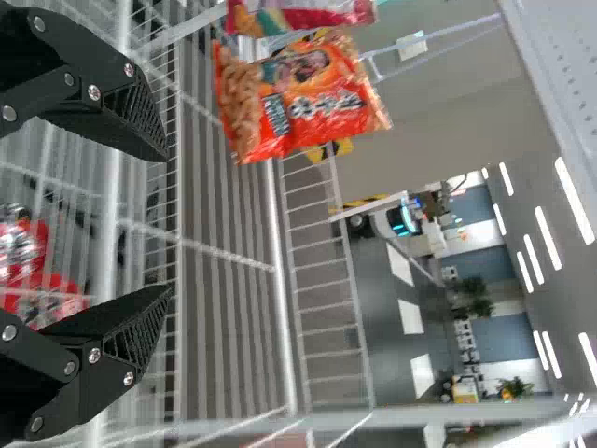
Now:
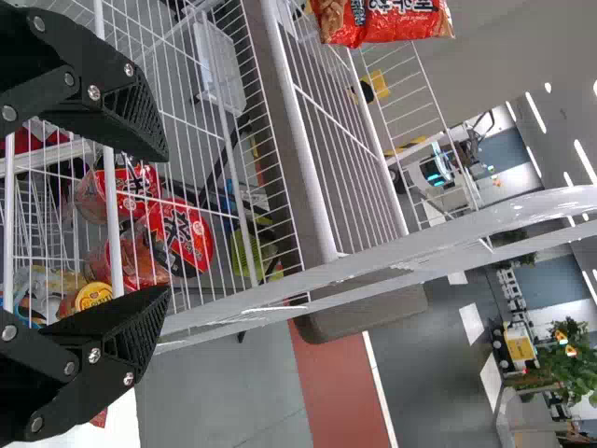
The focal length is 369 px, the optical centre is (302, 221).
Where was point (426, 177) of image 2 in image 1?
[392, 226]
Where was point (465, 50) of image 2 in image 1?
[432, 119]
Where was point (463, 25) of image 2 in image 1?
[430, 96]
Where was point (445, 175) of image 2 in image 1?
[410, 226]
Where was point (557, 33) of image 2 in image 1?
[519, 117]
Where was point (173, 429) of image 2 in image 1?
out of view
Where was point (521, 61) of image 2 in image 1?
[485, 136]
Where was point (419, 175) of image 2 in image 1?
[385, 222]
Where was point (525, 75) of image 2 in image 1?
[488, 149]
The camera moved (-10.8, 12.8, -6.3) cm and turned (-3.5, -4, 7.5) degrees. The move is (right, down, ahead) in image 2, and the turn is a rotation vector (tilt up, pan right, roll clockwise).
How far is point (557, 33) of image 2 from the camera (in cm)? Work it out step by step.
Same point in image 1: (519, 117)
Lens distortion: small
With the camera's turn undone = (519, 117) rotated by (3.5, 4, -7.5) degrees = (542, 56)
Parallax in y = 56 - 33 = 23 px
Pixels from centre = 56 - 221 = -165 px
Depth = (focal length · move down - pixels from centre · move ahead) / parallax = (369 · 12.8 - (-165) · (-6.3)) / 23 = (4723.2 - 1039.5) / 23 = 3683.7 / 23 = 160.2 cm
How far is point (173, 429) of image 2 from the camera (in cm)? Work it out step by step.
Same point in image 1: out of view, so can't triangulate
Depth by eye ≈ 116.1 cm
